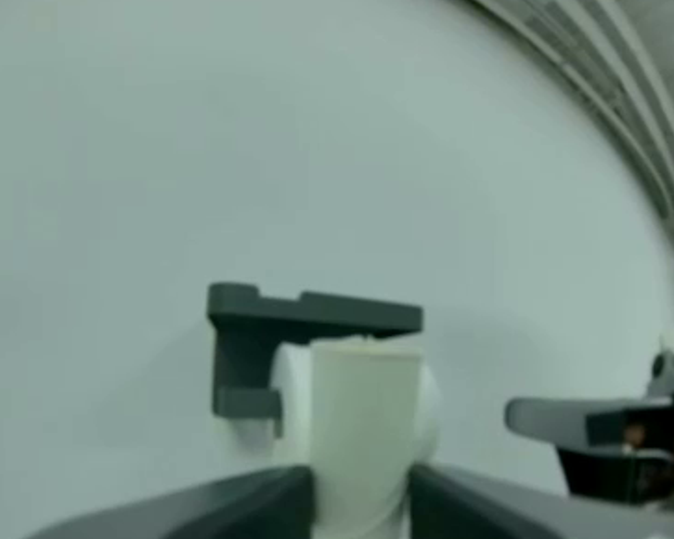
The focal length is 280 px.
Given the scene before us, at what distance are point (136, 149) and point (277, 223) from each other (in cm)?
18.8

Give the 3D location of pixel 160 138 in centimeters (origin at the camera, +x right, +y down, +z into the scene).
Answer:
(-20.4, -15.9, 29.8)

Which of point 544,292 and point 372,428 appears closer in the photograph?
point 372,428

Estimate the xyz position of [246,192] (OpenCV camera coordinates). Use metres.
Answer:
(-0.100, -0.087, 0.309)

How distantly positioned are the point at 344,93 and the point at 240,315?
1.321 feet

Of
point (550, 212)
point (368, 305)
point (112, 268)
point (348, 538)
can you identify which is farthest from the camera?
point (550, 212)

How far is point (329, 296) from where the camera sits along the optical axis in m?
0.196

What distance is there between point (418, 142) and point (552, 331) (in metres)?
0.413

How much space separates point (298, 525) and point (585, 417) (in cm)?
14.4

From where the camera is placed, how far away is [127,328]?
0.223 metres

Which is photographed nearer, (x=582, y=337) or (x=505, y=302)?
(x=505, y=302)

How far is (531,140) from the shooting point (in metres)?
0.643

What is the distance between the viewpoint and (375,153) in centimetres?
40.0

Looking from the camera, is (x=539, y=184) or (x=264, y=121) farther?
(x=539, y=184)

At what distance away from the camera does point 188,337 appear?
239 millimetres

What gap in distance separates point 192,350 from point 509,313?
438mm

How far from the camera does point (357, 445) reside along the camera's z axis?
0.075 meters

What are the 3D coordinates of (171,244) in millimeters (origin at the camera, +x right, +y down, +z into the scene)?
(-163, -29, 263)

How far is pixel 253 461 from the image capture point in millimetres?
218

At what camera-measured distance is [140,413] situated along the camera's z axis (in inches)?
7.89

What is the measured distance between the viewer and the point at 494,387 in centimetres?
34.0

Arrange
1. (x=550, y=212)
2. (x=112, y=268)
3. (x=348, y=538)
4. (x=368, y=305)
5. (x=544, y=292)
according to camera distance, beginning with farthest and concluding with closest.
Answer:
1. (x=550, y=212)
2. (x=544, y=292)
3. (x=112, y=268)
4. (x=368, y=305)
5. (x=348, y=538)

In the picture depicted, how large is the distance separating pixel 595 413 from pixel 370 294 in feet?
0.806
